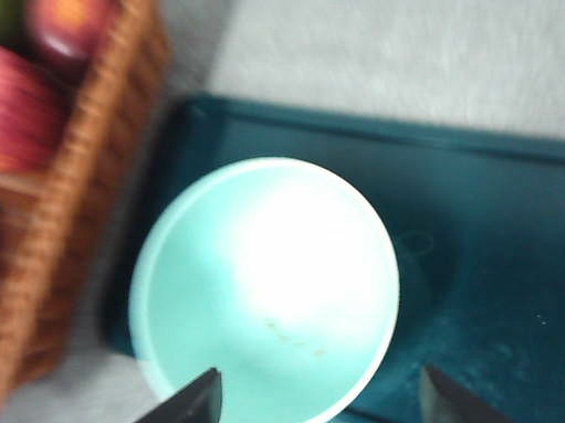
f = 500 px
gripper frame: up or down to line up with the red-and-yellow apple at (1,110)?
up
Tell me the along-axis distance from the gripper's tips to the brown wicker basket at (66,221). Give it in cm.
around 14.0 centimeters
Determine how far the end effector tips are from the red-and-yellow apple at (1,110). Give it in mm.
around 249 millimeters
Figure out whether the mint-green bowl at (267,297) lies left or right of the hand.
left
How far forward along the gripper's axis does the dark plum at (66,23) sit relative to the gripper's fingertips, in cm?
around 18.8 centimeters
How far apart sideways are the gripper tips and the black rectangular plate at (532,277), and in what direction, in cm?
9.9 centimeters right
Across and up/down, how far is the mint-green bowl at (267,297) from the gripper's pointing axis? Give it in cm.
2.8 centimeters left, 4.1 centimeters down
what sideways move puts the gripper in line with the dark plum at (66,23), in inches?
5.2 inches left
